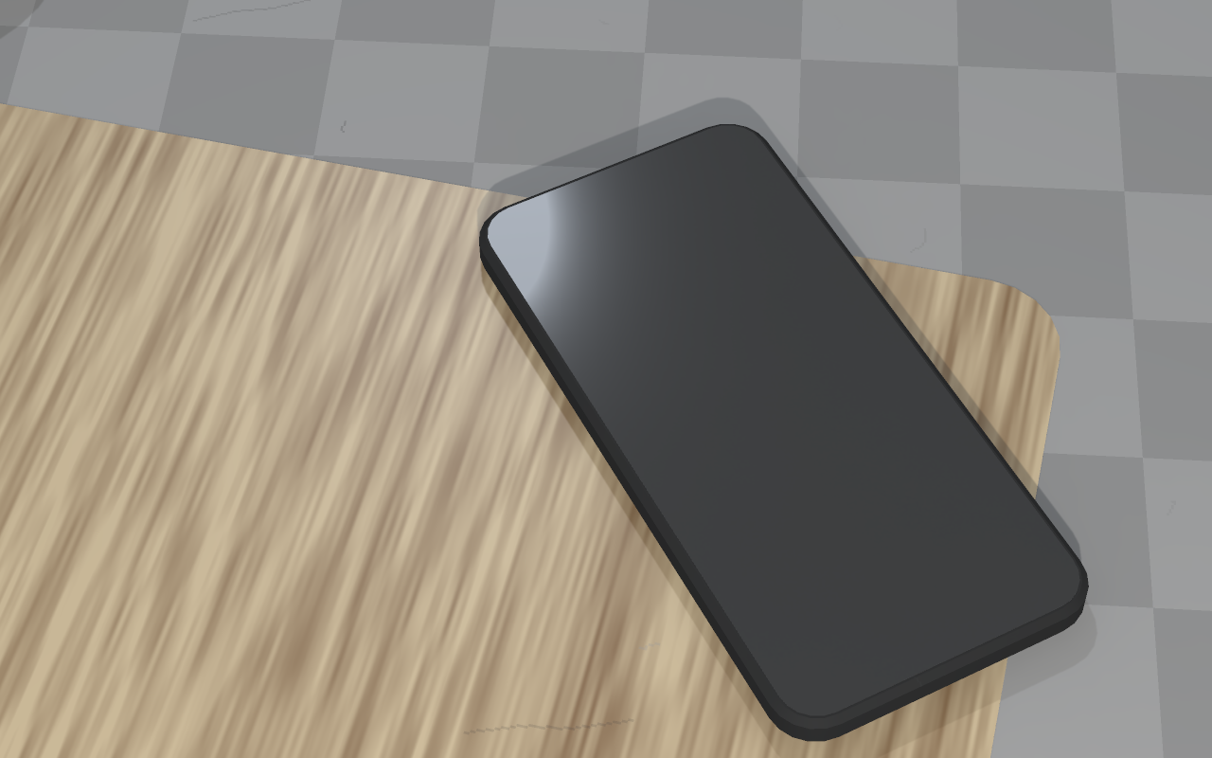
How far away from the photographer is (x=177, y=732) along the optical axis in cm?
51.4

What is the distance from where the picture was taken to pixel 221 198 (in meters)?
0.60

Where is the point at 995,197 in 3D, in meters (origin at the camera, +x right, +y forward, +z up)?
(0.089, 0.597, 0.041)

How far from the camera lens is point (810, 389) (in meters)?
0.55

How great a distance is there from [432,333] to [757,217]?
77 mm

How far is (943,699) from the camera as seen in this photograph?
0.52m

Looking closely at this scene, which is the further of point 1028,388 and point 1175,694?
point 1028,388

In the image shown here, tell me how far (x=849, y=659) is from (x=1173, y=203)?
150mm

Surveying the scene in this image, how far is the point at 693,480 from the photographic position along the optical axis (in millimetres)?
540

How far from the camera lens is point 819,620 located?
51.9cm

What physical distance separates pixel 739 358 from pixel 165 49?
0.17 meters

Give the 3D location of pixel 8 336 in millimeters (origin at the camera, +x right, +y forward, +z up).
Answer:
(-132, 575, 9)

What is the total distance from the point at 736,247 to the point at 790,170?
34 millimetres

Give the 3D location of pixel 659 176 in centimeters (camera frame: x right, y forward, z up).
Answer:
(1.2, 59.0, 4.6)

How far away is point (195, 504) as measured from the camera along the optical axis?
54.7cm

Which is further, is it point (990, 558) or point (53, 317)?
point (53, 317)

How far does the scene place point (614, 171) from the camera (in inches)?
23.27

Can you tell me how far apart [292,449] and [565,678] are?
82mm

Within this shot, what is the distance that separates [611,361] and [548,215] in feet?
0.14

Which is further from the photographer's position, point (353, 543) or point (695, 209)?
point (695, 209)

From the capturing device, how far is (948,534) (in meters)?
0.53
